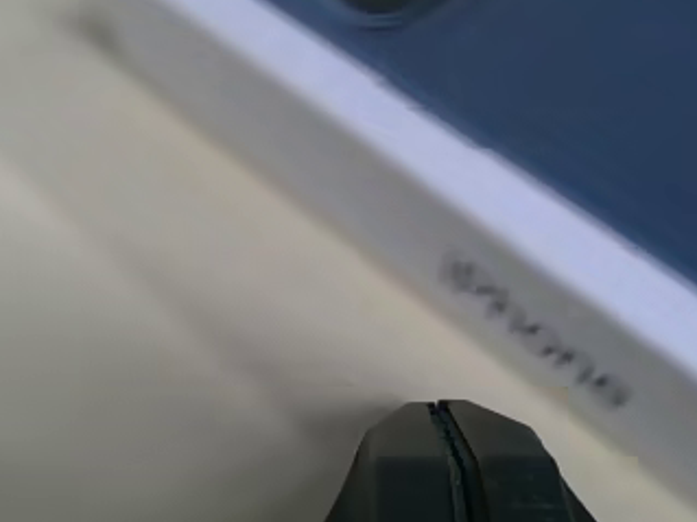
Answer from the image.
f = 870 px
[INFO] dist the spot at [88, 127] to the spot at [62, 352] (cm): 4.0
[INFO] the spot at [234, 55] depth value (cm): 11.6
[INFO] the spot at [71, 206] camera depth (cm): 12.4
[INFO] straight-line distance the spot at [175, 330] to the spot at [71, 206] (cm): 2.7
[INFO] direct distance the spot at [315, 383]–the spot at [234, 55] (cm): 4.4
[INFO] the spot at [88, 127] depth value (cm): 13.3
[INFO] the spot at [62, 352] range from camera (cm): 10.9
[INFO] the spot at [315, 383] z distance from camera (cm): 10.8
